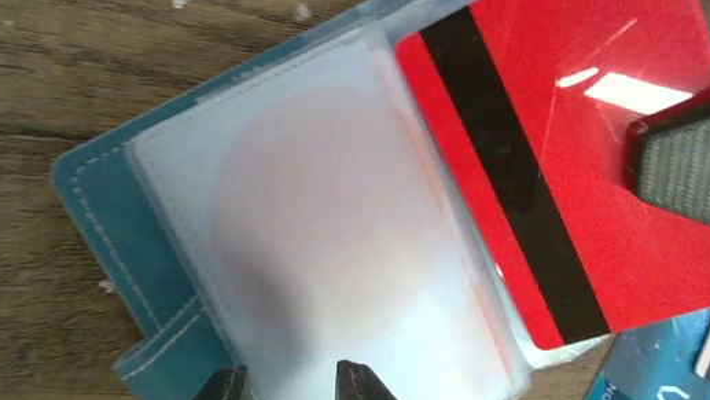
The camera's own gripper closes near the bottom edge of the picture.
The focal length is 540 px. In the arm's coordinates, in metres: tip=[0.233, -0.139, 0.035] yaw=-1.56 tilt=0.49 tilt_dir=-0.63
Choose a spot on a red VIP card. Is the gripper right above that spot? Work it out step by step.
Red VIP card: pixel (530, 80)
Spot straight below the gripper: (278, 376)
Offset right in the image ≈ 0.052 m
Offset up in the image ≈ 0.058 m
Image right, in the arm's axes = (cos(yaw), sin(yaw)) = (cos(-1.56), sin(-1.56)) = (0.011, -1.000)
Image up, in the arm's axes = (-sin(yaw), cos(yaw)) = (1.000, 0.011)
Move = offset right × image right + offset up × image up = 0.052 × (0.011, -1.000) + 0.058 × (1.000, 0.011) = (0.059, -0.051) m
Goal = tip + move = (0.233, -0.139) + (0.059, -0.051) = (0.292, -0.190) m
Distance to move = √(0.059² + (-0.051)²) = 0.078 m
Lined up (within 0.02 m)? 0.078 ≥ 0.02, so no
